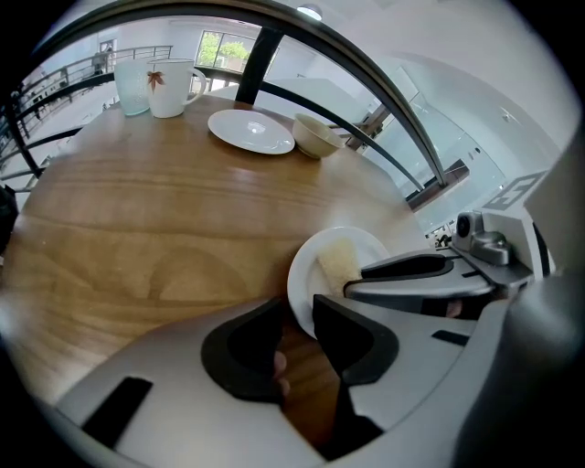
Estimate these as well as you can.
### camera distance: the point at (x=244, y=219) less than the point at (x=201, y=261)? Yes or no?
No.

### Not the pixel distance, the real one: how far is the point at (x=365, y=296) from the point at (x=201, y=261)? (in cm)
Around 12.4 cm.

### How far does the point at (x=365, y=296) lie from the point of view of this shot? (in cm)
Around 8.9 cm.

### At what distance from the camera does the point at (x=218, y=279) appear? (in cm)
Around 9.3 cm.

